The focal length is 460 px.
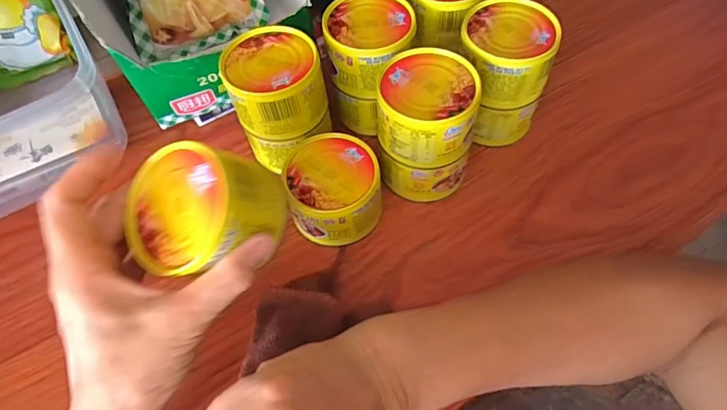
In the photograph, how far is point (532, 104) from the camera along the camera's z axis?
373 millimetres

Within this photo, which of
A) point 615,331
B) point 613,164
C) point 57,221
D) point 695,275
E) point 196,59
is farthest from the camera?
point 613,164

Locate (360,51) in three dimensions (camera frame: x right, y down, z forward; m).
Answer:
(-0.002, -0.115, 0.338)

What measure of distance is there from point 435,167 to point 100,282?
220 mm

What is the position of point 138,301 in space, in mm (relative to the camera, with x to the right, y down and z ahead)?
(-109, 47, 226)

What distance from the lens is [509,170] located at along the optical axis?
39.0 cm

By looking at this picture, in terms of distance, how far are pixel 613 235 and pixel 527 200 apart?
0.068 m

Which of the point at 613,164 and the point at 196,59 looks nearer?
the point at 196,59

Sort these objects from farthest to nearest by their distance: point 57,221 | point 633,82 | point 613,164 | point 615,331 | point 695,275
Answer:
1. point 633,82
2. point 613,164
3. point 695,275
4. point 615,331
5. point 57,221

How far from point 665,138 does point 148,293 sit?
0.434m

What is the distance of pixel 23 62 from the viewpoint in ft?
1.408

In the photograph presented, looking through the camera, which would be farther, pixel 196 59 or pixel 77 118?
pixel 77 118

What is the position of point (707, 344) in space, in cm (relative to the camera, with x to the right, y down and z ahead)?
(19.2, 7.7, 25.1)

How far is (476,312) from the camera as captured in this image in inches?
10.48

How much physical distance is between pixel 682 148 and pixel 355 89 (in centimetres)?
29.5

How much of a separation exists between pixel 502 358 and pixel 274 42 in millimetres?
270

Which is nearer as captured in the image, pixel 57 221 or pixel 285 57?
pixel 57 221

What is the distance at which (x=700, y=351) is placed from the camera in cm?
25.1

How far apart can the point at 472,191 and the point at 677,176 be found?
0.569 feet

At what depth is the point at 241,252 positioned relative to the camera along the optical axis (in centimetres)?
23.8

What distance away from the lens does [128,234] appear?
0.845ft

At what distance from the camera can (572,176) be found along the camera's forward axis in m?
0.384

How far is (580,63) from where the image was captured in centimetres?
46.9
